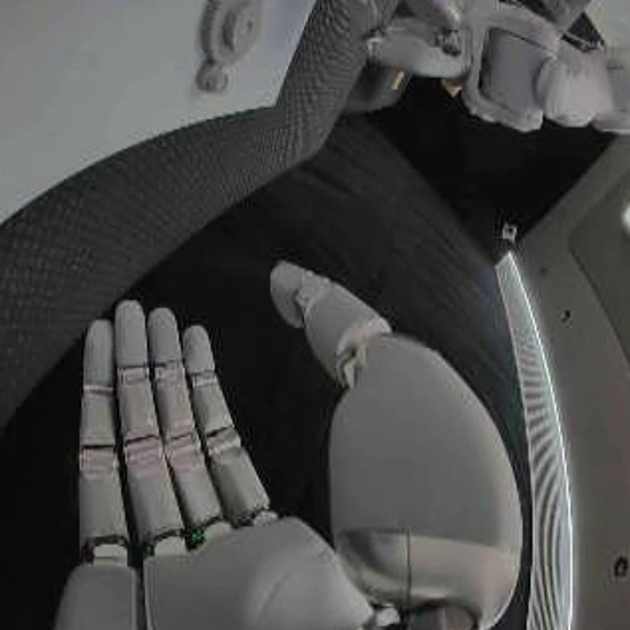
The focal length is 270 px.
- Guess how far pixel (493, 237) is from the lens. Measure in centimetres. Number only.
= 238.2
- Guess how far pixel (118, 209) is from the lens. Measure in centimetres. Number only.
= 18.1
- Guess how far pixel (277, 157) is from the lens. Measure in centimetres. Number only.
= 47.7
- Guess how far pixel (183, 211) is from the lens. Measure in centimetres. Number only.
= 28.6
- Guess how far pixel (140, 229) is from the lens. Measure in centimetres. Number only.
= 22.5
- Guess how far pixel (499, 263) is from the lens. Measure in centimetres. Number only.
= 256.7
